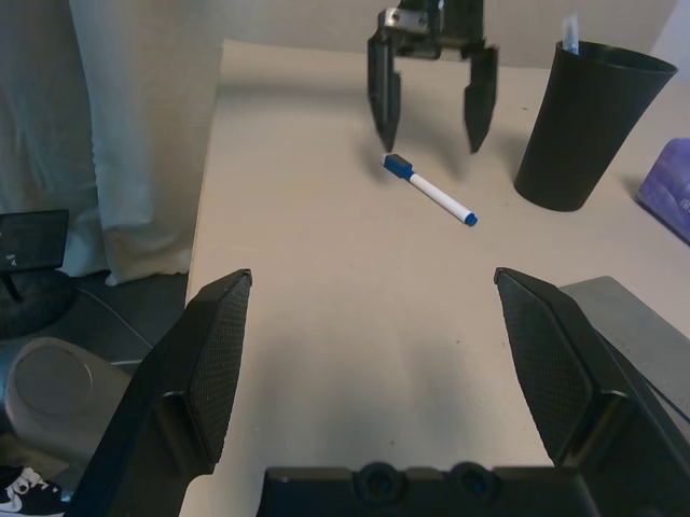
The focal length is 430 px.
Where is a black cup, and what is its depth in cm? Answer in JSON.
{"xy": [599, 91], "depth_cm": 28.8}
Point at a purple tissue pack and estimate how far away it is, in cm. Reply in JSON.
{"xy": [664, 191], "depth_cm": 35.2}
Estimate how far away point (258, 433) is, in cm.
18.6
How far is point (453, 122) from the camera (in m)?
0.488
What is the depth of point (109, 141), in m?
0.914
